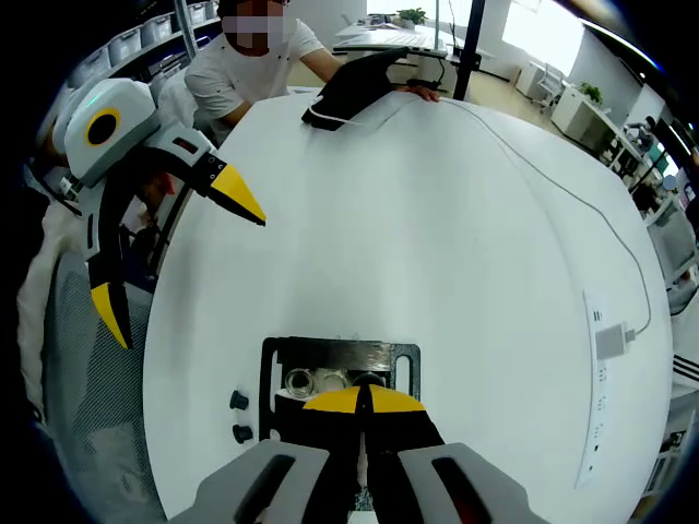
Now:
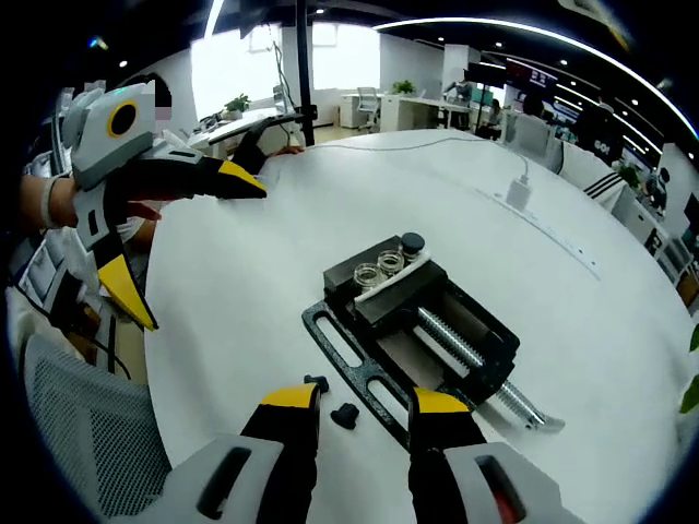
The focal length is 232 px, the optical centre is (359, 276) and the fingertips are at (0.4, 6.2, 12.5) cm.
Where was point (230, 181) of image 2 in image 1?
[224, 198]
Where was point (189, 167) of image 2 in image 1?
[184, 166]
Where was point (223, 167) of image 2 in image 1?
[218, 179]
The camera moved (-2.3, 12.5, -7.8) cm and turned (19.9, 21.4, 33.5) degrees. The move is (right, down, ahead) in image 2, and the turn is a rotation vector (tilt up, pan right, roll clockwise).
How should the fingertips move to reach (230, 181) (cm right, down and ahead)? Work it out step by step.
Match in image 1: (224, 198)
Lens distortion: too large to triangulate
Depth by eye ≈ 15.4 cm
Right of the camera ≈ -10.3 cm
Down from the camera ≈ -7.6 cm
Offset = (right, down, depth) − fingertips = (-10.3, -7.6, 15.4) − (0.4, 6.2, 12.5) = (-10.7, -13.8, 2.9) cm
Is that point where the fingertips would close? no
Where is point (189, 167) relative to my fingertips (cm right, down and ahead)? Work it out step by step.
Match in image 1: (184, 166)
Lens distortion: too large to triangulate
Depth by eye ≈ 13.3 cm
Right of the camera ≈ -13.6 cm
Down from the camera ≈ -8.8 cm
Offset = (right, down, depth) − fingertips = (-13.6, -8.8, 13.3) − (0.4, 6.2, 12.5) = (-14.0, -15.0, 0.8) cm
Is that point where the fingertips would close? no
